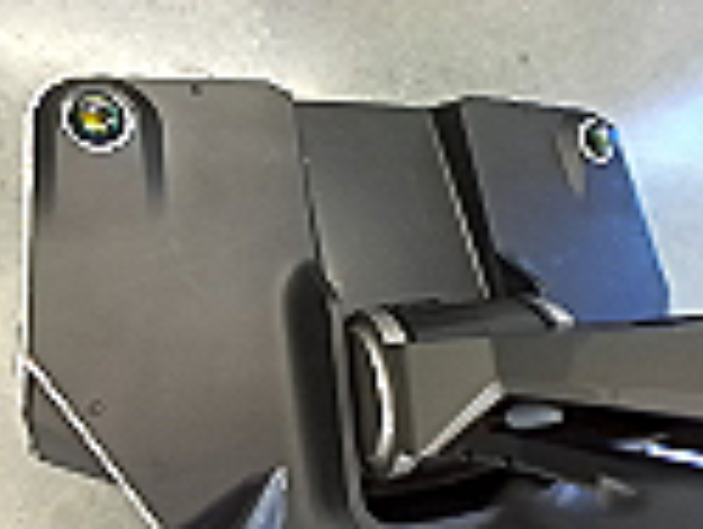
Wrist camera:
(1) In three-dimensional space, how far apart are point column 587, row 475 and point column 272, row 346? Roughly is fine.
Solution: 25cm
(2) Distance, point column 132, row 469 to point column 329, row 87? Roughly is fine.
Solution: 67cm
(3) At what distance from the camera does point column 317, row 323 appear? Roughly is fine.
Solution: 41cm
(4) what's the gap in depth from point column 531, row 402 to point column 132, row 469
Roughly is fine.
Solution: 7cm
(5) What's the depth to point column 272, row 346? Roughly is fine.
Solution: 42cm
(6) Could you estimate how much farther point column 267, row 64 is from the camera than point column 587, row 475? Roughly is fine.
Solution: 58cm
